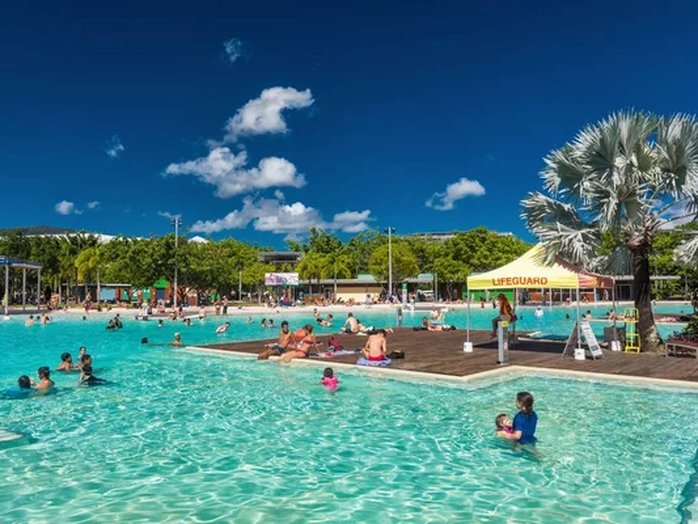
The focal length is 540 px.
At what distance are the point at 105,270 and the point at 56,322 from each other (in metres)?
29.6

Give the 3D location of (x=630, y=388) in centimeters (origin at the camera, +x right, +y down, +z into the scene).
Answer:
(600, 270, 1159)

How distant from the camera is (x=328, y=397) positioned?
37.3 ft

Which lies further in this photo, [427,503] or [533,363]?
[533,363]

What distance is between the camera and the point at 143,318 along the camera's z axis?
1559 inches

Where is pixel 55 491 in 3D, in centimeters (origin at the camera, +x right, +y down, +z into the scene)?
(-341, 268, 632)

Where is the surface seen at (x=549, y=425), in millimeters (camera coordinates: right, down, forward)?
(3304, 2690, 8964)

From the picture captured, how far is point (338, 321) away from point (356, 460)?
1274 inches

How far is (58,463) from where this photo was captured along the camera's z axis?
24.1ft

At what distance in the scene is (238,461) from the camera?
7381 millimetres

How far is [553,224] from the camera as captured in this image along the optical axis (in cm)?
1566

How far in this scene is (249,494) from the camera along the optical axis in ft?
20.6

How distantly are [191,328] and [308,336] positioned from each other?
19.2 meters

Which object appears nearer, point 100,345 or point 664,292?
point 100,345

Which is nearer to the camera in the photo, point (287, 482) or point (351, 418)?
point (287, 482)

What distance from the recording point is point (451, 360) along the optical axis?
14.8 meters

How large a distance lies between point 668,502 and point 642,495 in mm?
264

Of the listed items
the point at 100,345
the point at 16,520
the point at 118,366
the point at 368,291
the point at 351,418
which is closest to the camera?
the point at 16,520

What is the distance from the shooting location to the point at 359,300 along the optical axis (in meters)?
74.3

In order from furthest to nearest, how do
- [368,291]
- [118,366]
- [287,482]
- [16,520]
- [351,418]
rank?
[368,291]
[118,366]
[351,418]
[287,482]
[16,520]

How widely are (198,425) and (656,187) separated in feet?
42.6

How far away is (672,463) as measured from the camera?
7.04 m

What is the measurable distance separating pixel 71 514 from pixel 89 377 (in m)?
8.19
